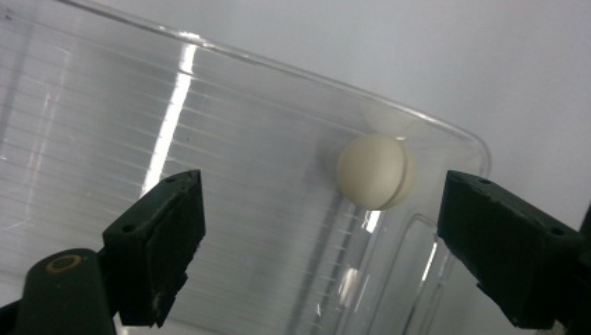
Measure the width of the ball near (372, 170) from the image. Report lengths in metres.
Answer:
Approximately 0.037 metres.
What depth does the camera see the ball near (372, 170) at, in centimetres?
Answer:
The depth is 14.4 centimetres.
